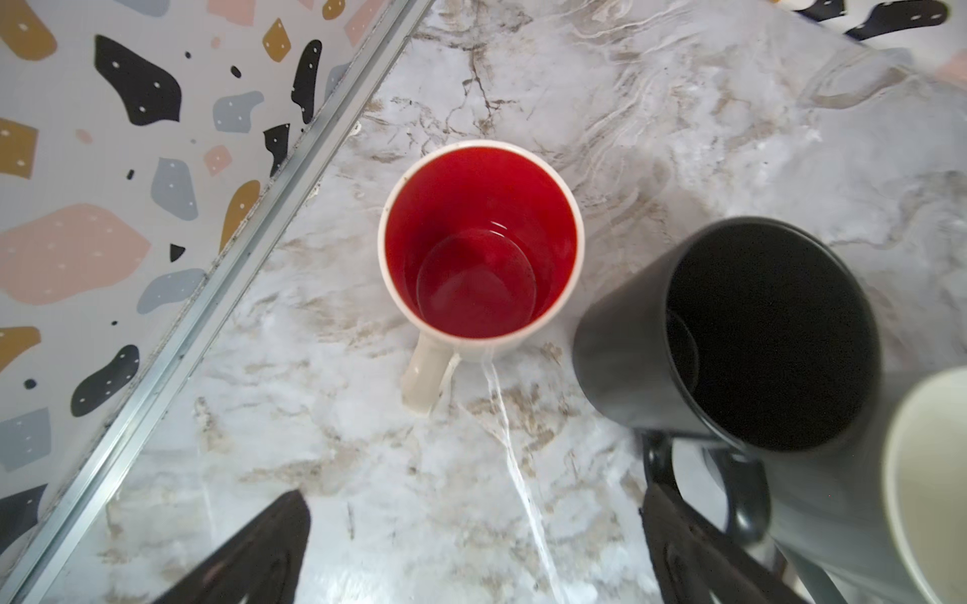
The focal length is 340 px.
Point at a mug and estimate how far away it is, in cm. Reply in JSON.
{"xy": [505, 254], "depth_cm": 21.5}
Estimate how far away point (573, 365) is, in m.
0.20
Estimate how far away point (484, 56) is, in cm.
25.0
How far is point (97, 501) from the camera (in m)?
0.19
